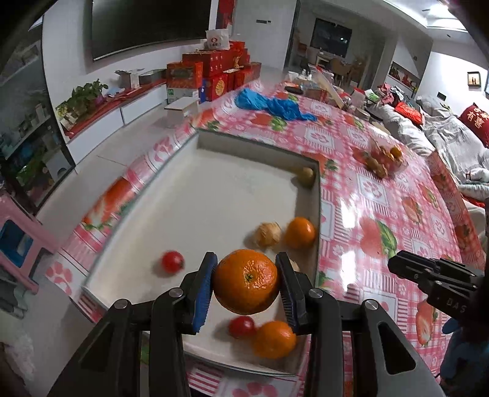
Operator: I need the width of the orange seen at [245, 279].
Robot: about 3.6 cm
Operator: how far away is the red tomato seen at [241, 327] from the blue cloth seen at [248, 100]
Robot: about 48.9 cm
Operator: The white tray seen at [223, 185] or the orange seen at [245, 279]: which one is farther away from the camera?
Robot: the white tray
